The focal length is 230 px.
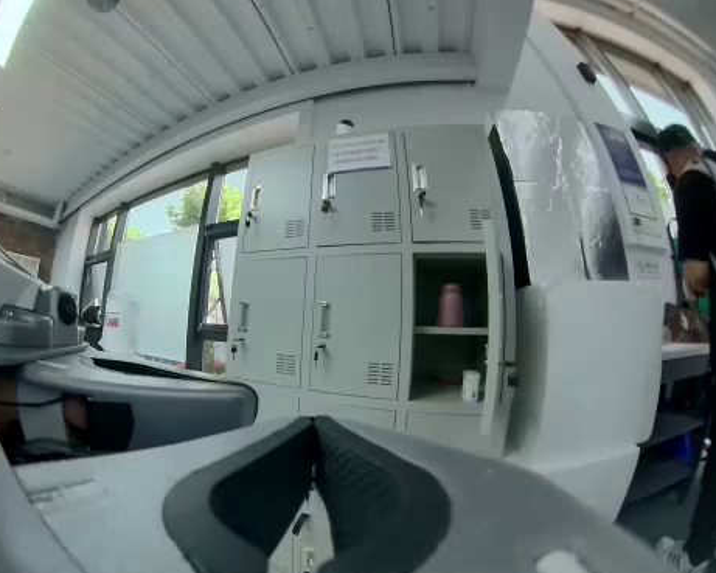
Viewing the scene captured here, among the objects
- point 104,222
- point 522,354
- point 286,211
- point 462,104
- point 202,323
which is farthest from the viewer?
point 104,222

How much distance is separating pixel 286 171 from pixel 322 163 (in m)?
0.143

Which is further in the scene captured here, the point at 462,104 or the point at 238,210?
the point at 238,210

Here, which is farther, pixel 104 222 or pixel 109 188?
pixel 104 222

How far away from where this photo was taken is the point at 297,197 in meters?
0.789

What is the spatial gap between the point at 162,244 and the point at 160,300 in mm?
595

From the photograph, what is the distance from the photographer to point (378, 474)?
6.3cm

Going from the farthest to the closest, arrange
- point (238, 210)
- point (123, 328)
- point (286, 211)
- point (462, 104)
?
point (238, 210) → point (462, 104) → point (123, 328) → point (286, 211)

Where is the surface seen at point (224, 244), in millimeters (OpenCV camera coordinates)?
(-1097, -364, 1738)

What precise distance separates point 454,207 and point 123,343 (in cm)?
193.1

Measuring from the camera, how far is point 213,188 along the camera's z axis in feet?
5.925

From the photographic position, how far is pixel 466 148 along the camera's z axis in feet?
2.383

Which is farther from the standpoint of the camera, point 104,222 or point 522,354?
point 104,222

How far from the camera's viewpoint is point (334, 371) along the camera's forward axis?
66.2cm

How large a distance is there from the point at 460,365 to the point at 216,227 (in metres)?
1.954

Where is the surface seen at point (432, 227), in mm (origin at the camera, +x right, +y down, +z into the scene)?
(224, -175, 696)

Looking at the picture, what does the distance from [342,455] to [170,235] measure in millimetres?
2630

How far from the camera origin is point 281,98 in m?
1.429

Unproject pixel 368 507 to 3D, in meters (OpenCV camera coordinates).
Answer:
(0.007, 0.076, 0.063)

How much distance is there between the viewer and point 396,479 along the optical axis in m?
0.056

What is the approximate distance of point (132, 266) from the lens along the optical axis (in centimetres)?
190.5

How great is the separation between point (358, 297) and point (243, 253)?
0.453m

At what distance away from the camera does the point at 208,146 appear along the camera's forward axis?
5.432 ft
